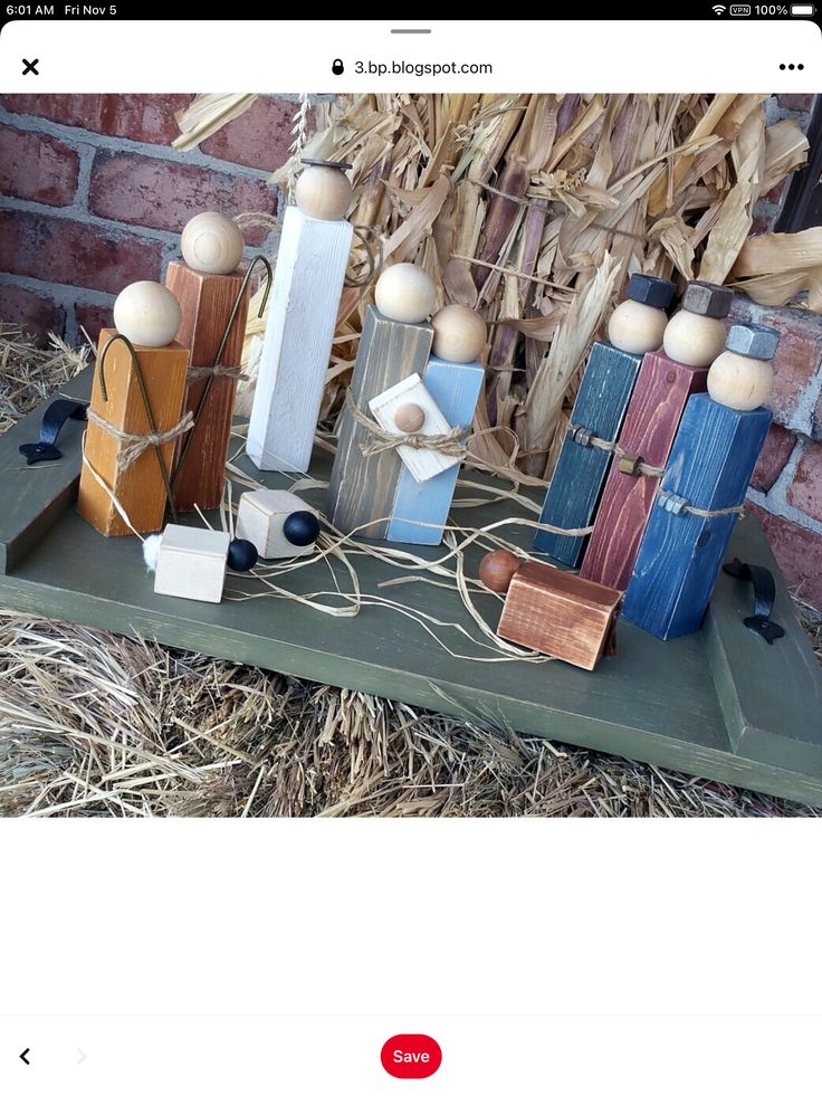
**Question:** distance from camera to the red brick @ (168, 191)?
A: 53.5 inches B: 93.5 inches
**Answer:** A

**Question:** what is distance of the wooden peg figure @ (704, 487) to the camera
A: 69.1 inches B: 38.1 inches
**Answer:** B

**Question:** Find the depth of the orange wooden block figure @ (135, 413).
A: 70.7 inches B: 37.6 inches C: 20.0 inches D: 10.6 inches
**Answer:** B

